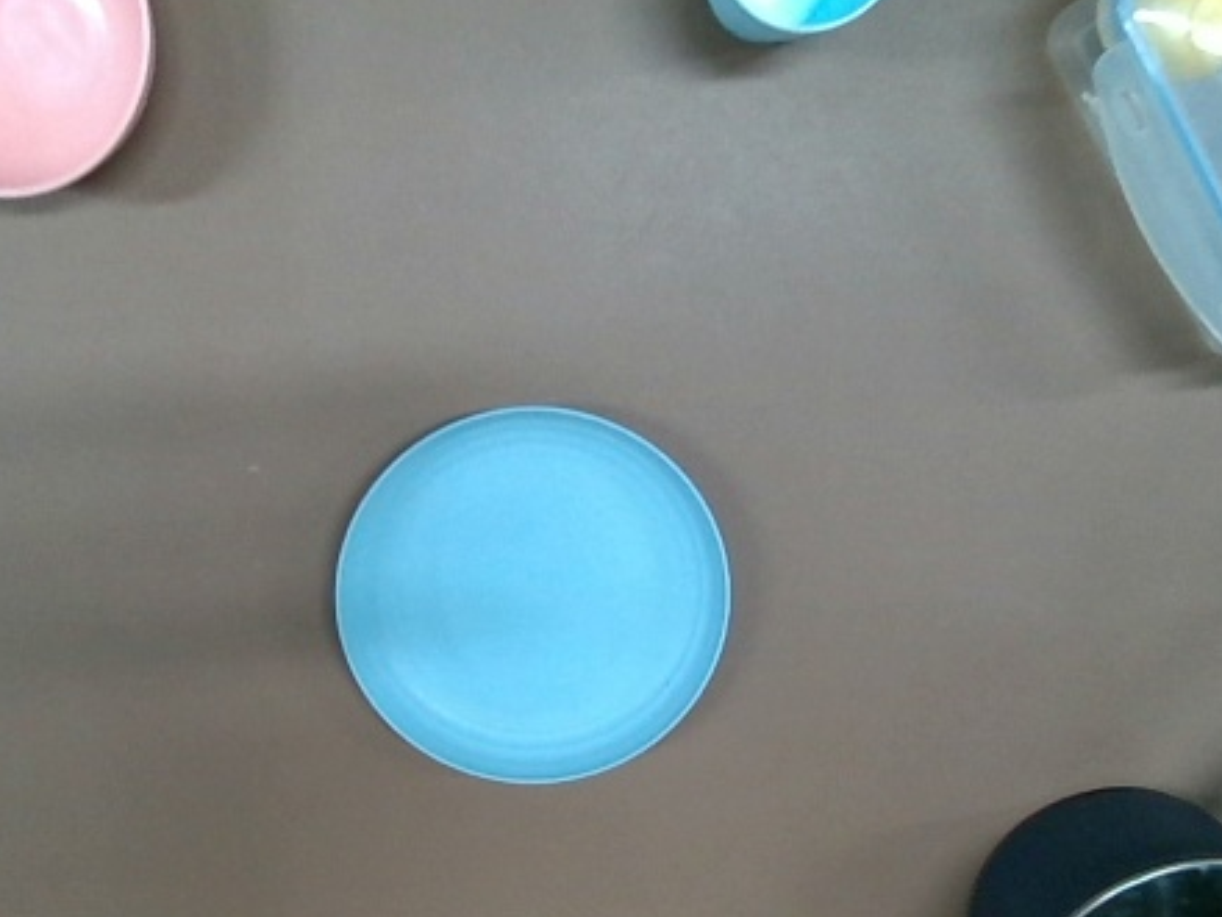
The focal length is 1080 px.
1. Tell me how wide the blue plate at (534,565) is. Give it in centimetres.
20 centimetres.
